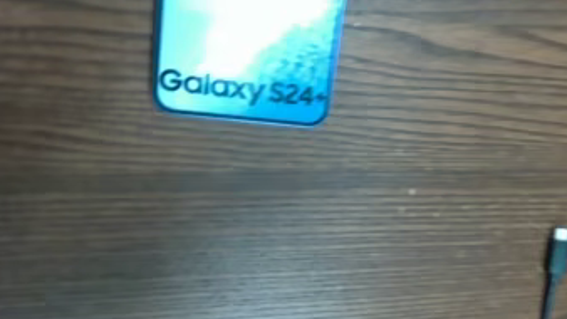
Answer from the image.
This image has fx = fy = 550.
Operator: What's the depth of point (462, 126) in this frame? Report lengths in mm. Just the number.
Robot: 270
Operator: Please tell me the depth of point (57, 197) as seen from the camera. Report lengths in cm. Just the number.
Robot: 24.9
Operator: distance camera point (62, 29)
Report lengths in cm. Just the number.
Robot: 23.4
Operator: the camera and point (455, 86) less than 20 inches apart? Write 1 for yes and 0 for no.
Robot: 1
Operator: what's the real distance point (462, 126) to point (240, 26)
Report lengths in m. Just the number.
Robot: 0.120
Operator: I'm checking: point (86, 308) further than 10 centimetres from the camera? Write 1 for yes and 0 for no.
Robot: 1
